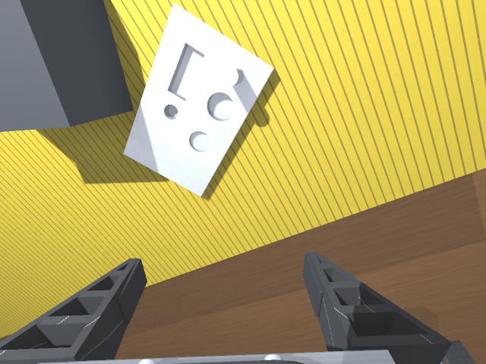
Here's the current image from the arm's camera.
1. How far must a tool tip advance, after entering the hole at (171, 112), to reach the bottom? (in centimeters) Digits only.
1.2
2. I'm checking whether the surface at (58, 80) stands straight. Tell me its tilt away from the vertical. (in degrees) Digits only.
0
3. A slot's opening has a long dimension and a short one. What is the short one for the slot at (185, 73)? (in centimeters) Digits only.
2.1
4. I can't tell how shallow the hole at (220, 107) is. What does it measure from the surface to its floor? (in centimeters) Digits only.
1.1
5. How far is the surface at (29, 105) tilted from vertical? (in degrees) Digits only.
90
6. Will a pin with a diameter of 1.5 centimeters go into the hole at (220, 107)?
Yes.
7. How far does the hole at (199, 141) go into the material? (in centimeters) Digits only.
0.6
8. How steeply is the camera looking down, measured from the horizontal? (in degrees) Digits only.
64
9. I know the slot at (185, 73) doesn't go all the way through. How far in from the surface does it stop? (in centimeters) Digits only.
0.9
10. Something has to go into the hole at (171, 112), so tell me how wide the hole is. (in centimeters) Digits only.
1.6
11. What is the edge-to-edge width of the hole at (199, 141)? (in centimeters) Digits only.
2.4
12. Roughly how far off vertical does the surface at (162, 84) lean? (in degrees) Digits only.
90
